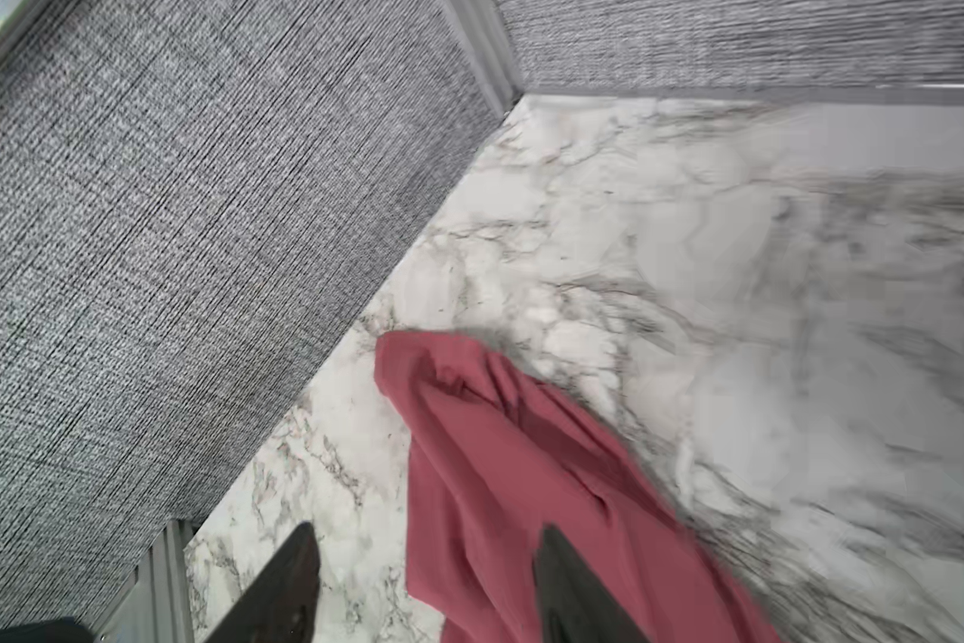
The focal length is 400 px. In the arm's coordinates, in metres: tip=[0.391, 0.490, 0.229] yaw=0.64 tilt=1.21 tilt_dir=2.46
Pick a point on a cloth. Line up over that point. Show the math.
Cloth: at (524, 471)
Where the gripper would land: (627, 611)
Gap right in the picture ≈ -0.035 m
Gap up in the picture ≈ 0.071 m
Picture right, in the arm's axes = (cos(yaw), sin(yaw)) = (cos(0.64), sin(0.64)) = (0.802, 0.597)
Picture up, in the arm's axes = (-sin(yaw), cos(yaw)) = (-0.597, 0.802)
Move = gap right · picture right + gap up · picture up = -0.035 · (0.802, 0.597) + 0.071 · (-0.597, 0.802) = (-0.070, 0.036) m
Target = tip + move = (0.391, 0.490) + (-0.070, 0.036) = (0.321, 0.526) m
Length of the move = √((-0.070)² + 0.036²) = 0.079 m
Lined up before moving (within 0.02 m)? 0.079 ≥ 0.02, so no
